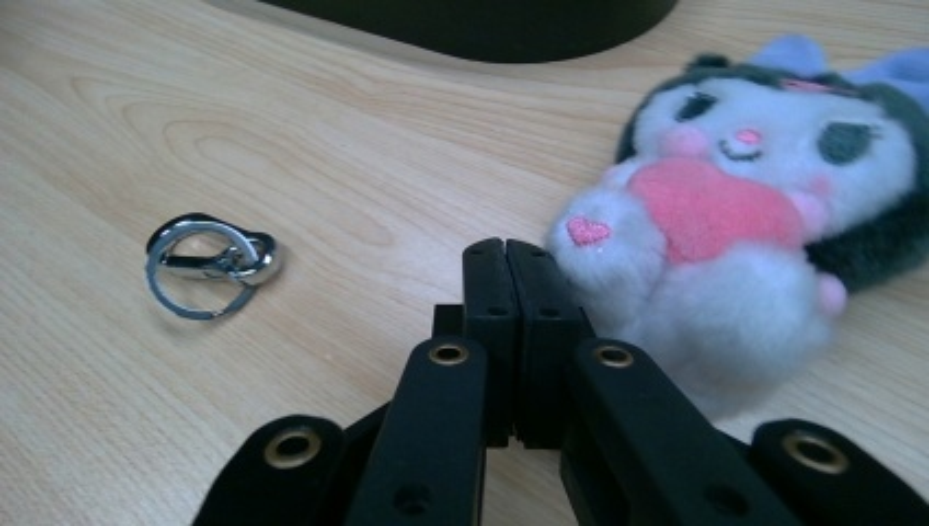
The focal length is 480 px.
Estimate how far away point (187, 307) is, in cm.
14.6
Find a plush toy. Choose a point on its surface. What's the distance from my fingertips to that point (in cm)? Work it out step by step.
Where the fingertips would meet: pixel (501, 290), depth ≈ 11.2 cm
Plush toy: pixel (757, 207), depth ≈ 10.2 cm
Ahead = object depth - fingertip depth = 10.2 - 11.2 = -1.0 cm
Right of the fingertips ≈ 5.4 cm
Down from the fingertips ≈ -1.9 cm
Total distance = √(ahead² + right² + down²) = √((-1.0)² + 5.4² + (-1.9)²) = 5.8 cm
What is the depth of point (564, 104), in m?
0.183
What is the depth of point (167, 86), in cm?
21.7
